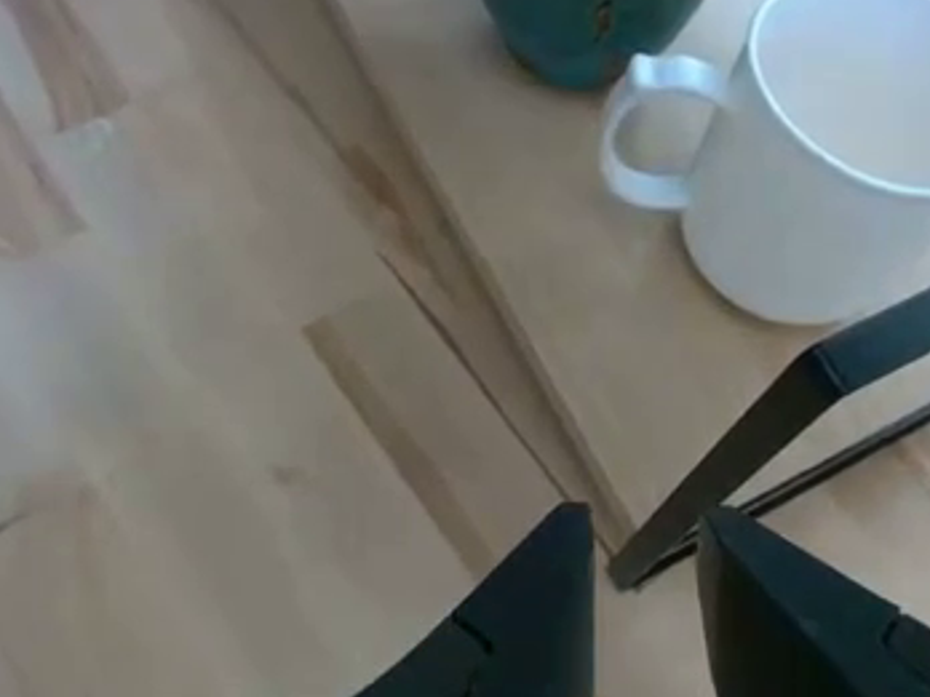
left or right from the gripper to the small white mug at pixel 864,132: right
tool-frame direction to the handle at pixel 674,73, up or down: up
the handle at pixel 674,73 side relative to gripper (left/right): right
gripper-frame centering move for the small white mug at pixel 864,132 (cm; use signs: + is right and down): (8, -4)
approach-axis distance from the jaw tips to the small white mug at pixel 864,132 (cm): 21
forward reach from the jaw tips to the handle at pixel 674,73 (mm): 174
